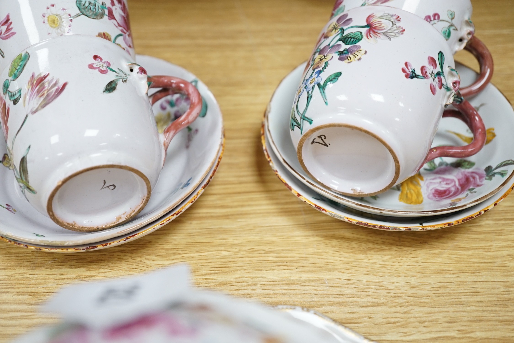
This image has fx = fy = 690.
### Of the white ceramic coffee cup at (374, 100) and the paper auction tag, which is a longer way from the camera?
the white ceramic coffee cup

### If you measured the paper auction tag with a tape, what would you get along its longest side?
approximately 1.8 inches

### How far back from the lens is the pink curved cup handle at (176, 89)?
approximately 12.6 inches

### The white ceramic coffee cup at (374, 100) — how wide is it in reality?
approximately 3.1 inches

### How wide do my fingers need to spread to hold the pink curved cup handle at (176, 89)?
approximately 0.9 inches

